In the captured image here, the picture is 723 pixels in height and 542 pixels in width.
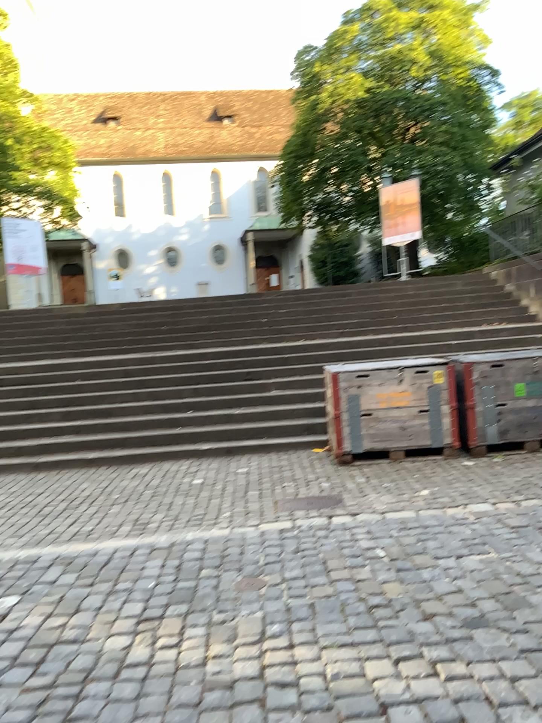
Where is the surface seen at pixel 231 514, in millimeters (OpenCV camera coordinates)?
(-312, 1305, 4891)

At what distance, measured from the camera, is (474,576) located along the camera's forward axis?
3.27m

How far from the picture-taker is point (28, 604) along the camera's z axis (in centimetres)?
337

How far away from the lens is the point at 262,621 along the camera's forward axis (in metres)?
2.96

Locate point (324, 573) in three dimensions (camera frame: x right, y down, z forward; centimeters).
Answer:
(32, 129, 353)

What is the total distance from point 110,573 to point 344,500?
2024 mm

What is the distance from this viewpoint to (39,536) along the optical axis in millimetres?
4582

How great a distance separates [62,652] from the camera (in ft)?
9.18

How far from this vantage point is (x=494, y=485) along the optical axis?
4871 millimetres

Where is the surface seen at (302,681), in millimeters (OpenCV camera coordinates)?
(127, 1281, 2355)

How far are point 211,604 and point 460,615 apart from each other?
1.27 m

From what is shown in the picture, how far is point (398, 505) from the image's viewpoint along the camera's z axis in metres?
4.68

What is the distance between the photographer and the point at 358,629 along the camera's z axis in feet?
9.11

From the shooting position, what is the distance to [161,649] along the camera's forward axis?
108 inches
